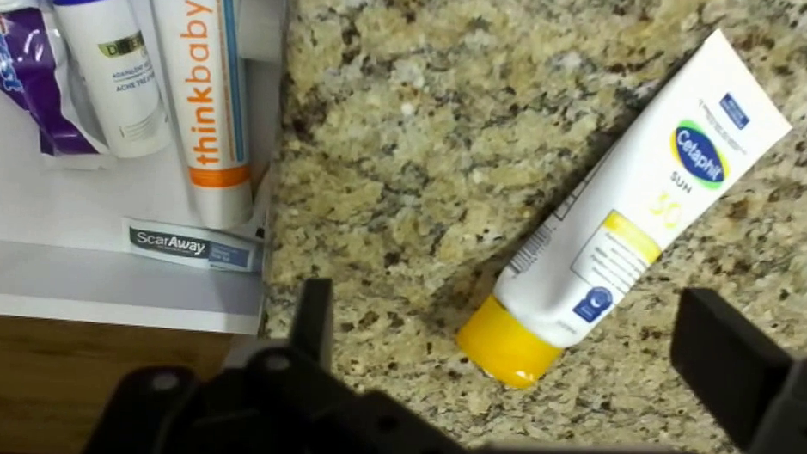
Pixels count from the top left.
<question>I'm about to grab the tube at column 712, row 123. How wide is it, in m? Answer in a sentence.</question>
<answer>Edge to edge, the tube at column 712, row 123 spans 0.04 metres.</answer>
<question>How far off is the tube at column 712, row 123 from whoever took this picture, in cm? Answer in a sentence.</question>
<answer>Seen from the camera, the tube at column 712, row 123 lies at a depth of 26 centimetres.</answer>
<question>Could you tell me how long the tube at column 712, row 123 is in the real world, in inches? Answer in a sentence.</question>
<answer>The actual length of the tube at column 712, row 123 is close to 6 inches.</answer>
